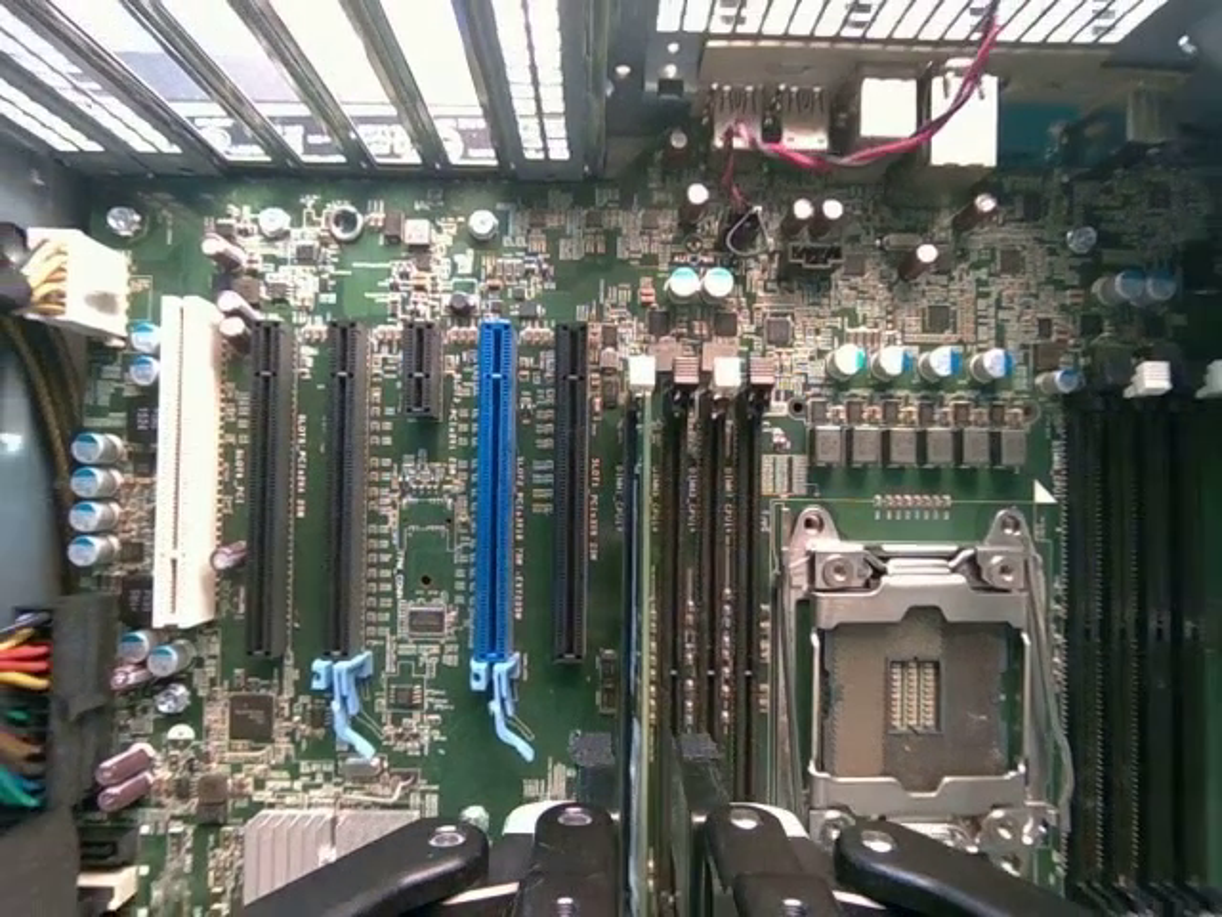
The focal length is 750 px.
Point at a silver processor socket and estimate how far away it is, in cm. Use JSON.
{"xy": [907, 669], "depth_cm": 20.8}
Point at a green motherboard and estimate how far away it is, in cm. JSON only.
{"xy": [440, 232], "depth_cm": 21.1}
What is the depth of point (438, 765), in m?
0.206
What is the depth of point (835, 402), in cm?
21.1
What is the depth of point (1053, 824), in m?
0.206
